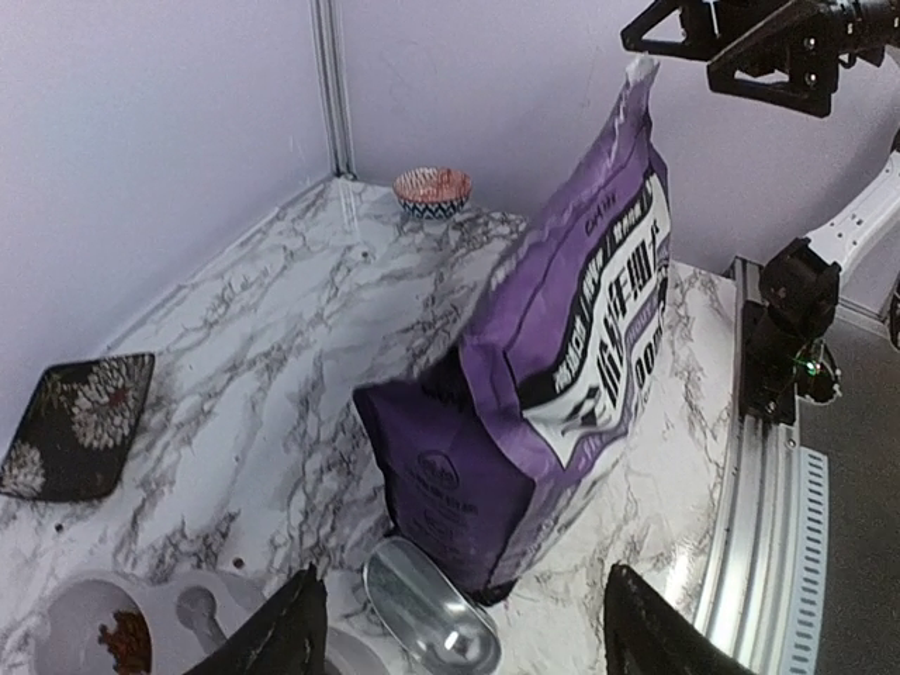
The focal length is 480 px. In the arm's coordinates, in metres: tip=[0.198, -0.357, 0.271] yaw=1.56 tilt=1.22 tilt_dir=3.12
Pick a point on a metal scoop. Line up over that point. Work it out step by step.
Metal scoop: pixel (429, 612)
Spot straight below the gripper: below the picture
Error right in the picture ≈ -0.022 m
Error up in the picture ≈ 0.053 m
Picture right, in the arm's axes = (cos(yaw), sin(yaw)) = (cos(1.56), sin(1.56)) = (0.011, 1.000)
Picture up, in the arm's axes = (-sin(yaw), cos(yaw)) = (-1.000, 0.011)
Move = error right * picture right + error up * picture up = -0.022 * (0.011, 1.000) + 0.053 * (-1.000, 0.011) = (-0.053, -0.021) m
New position = tip + move = (0.198, -0.357) + (-0.053, -0.021) = (0.145, -0.378) m
Distance to move = sqrt((-0.053)^2 + (-0.021)^2) = 0.057 m
Already lined up (within 0.02 m)? 0.057 >= 0.02, so no
